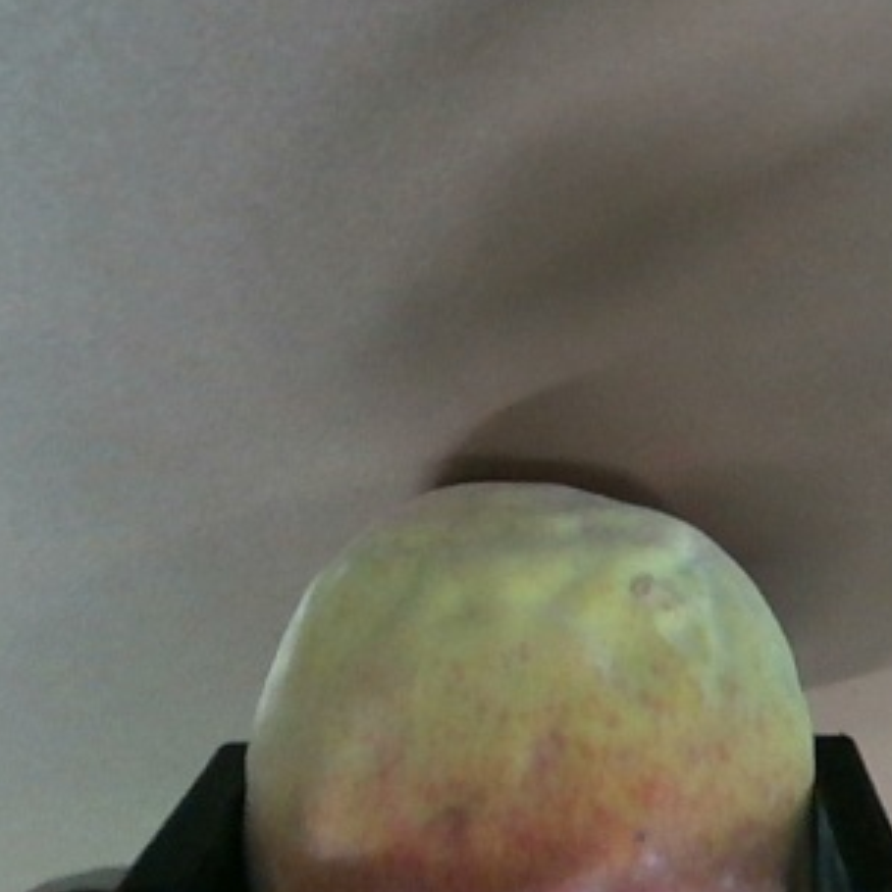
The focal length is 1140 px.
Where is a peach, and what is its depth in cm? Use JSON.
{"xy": [531, 749], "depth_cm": 12.2}
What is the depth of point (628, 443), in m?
0.160
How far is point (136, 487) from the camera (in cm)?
17.0
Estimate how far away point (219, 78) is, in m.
0.127
